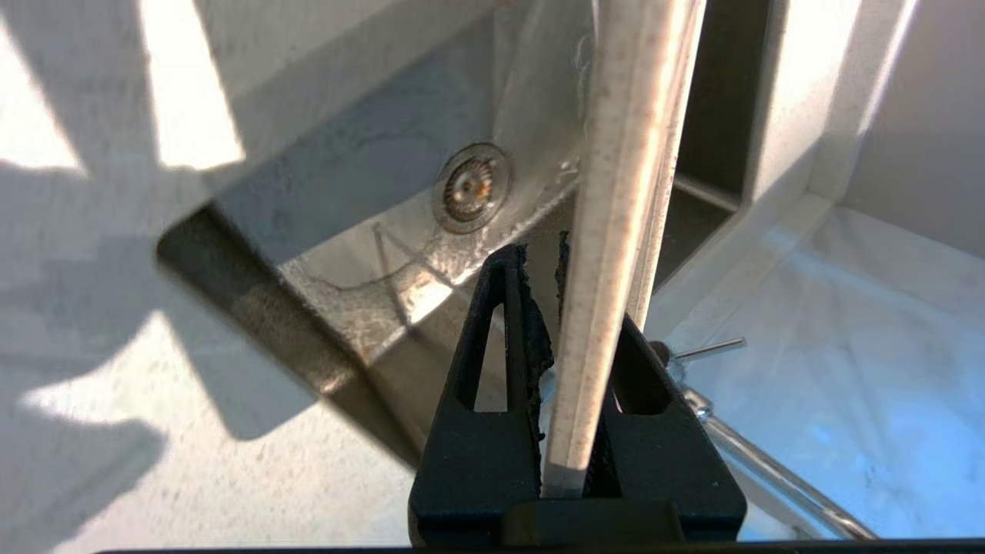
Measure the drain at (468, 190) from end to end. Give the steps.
Actual size ≈ 11.3 cm
Edges: (445, 229), (495, 147)
Size in pixels = √((495 - 445)² + (229 - 147)²) = 96 px
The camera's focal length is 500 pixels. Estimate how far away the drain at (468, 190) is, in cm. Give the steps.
Distance from the camera = focal length · actual size / size in pixels = 500 · 11.3 / 96 = 58.9 cm
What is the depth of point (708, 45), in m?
0.518
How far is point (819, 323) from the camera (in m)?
0.627
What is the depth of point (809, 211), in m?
0.726
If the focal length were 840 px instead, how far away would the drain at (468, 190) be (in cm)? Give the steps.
Distance from the camera = focal length · actual size / size in pixels = 840 · 11.3 / 96 = 98.9 cm
